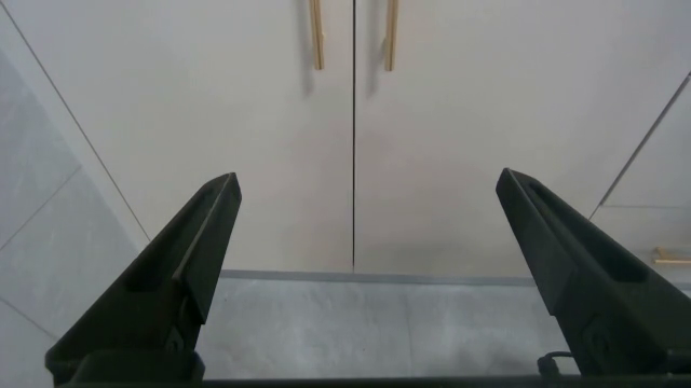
Depth of the point at x=366, y=167 from the viewer? Report lengths in centimetres. Answer in JSON.
Answer: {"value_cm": 46.8}
What's the range from the camera to the point at x=656, y=44? Report lengths in centimetres. Answer in JSON.
Answer: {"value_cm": 35.3}
Find the distance between the point at x=452, y=338 and the point at x=218, y=104. Report lengths in centimetres. Answer in JSON.
Answer: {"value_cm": 58.3}
distance camera the point at x=218, y=104
Report lengths in centimetres. Answer in JSON.
Answer: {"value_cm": 43.7}
Tell me the distance from the viewpoint to the point at x=423, y=53. Report lengths in centimetres. Answer in JSON.
Answer: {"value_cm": 36.3}
what's the real distance the point at x=423, y=53 to the point at x=656, y=44
Report lengths in centimetres. Answer in JSON.
Answer: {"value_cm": 23.4}
Report the depth value at the point at x=143, y=41. Report lengths in centimetres. Answer in JSON.
Answer: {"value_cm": 39.0}
Measure how far the point at x=366, y=167 and the point at x=241, y=302 are from each other. Report lengths in centimetres. Answer in JSON.
Answer: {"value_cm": 43.8}
